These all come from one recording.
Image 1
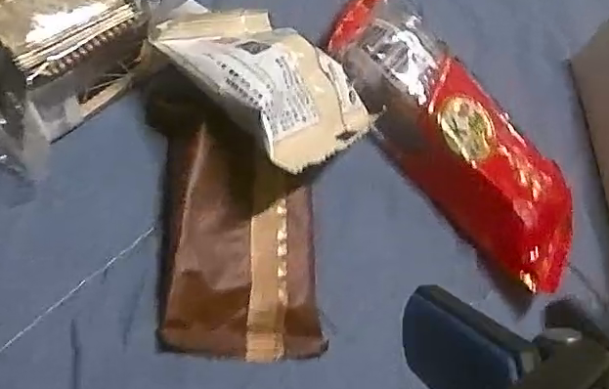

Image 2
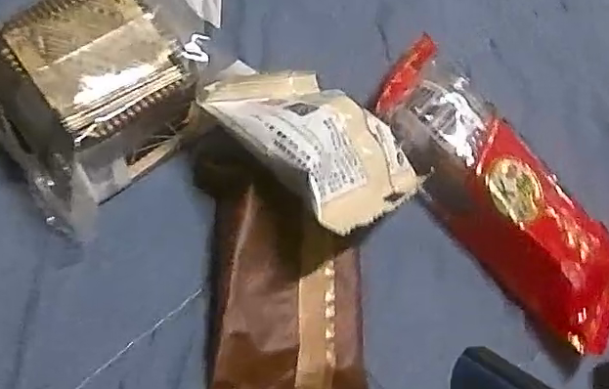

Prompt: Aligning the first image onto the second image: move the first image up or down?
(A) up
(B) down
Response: B

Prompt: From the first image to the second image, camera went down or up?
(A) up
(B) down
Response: A

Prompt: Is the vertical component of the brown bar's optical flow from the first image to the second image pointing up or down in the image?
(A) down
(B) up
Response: A

